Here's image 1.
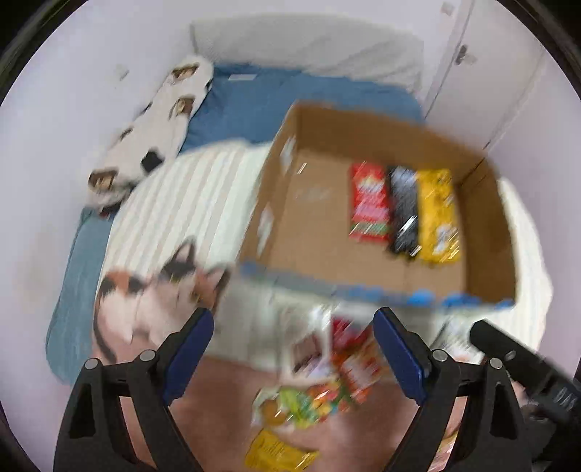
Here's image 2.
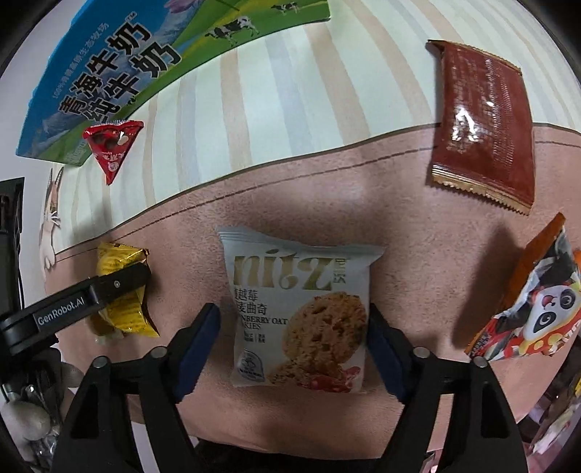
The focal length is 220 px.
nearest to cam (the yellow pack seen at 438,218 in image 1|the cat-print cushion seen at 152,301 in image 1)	cat-print cushion
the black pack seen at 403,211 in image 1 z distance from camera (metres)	0.310
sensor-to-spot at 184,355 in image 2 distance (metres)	0.069
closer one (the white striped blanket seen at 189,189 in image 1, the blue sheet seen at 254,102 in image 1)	white striped blanket
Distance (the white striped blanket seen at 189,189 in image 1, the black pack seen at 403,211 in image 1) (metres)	0.342
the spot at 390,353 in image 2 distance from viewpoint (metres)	0.070
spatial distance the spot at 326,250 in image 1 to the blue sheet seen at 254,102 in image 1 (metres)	1.022
